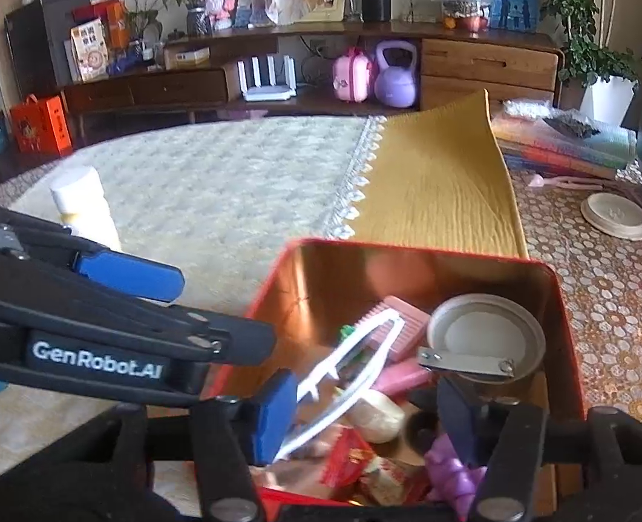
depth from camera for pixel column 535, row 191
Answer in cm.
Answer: 47.4cm from the camera.
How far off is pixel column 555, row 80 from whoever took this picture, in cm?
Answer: Maybe 134.7cm.
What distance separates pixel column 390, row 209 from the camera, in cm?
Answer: Somewhere near 45.3cm.
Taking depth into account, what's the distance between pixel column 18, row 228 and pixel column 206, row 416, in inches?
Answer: ~5.4in
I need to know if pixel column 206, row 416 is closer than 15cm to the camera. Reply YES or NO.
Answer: YES
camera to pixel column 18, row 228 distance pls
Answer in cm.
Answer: Approximately 16.0cm.
